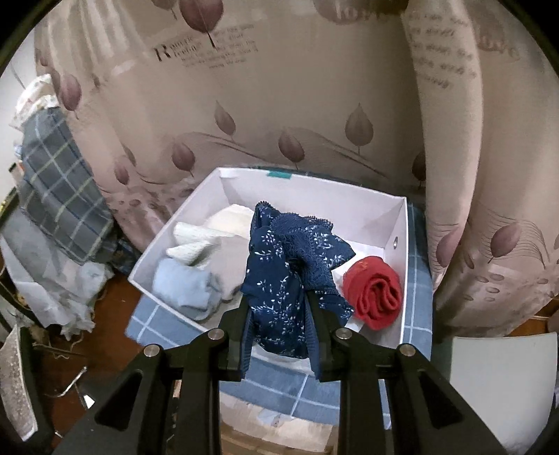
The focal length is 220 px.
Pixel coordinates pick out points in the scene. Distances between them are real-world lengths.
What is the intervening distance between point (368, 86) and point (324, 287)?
32.3cm

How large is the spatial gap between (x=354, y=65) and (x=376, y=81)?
43 mm

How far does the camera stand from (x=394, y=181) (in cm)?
41.2

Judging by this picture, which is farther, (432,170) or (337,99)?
(337,99)

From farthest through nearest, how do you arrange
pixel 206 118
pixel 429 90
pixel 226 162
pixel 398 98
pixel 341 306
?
1. pixel 226 162
2. pixel 206 118
3. pixel 398 98
4. pixel 429 90
5. pixel 341 306

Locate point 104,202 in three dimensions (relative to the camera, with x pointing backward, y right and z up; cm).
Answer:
(-73.9, -80.1, 16.0)

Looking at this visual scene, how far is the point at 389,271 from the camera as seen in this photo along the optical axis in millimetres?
184

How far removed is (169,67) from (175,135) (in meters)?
0.183

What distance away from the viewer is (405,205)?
24.3cm

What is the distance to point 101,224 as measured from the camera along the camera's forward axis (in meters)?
0.698

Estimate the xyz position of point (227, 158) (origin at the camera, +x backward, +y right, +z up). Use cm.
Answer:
(-52.8, -13.6, 20.7)

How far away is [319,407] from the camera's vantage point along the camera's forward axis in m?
0.195

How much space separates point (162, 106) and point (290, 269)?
0.514m

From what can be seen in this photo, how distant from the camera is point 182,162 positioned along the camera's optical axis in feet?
1.678

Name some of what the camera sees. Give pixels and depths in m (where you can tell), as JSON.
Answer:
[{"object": "white box", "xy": [398, 224]}, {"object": "red roll", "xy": [375, 292], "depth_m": 0.182}]

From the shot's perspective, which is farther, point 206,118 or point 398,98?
point 206,118

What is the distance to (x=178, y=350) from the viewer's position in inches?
2.95

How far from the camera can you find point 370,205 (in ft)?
0.938
